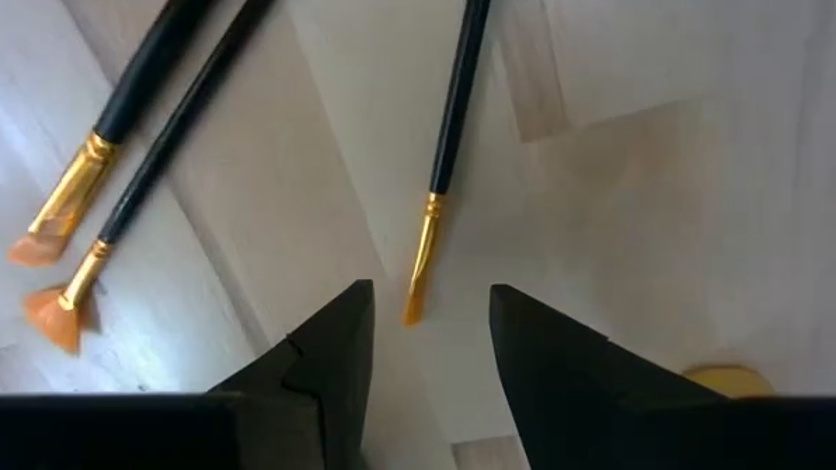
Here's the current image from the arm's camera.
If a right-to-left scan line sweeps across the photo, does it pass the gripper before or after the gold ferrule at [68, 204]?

Before.

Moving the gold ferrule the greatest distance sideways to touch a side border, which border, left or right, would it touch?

Right.

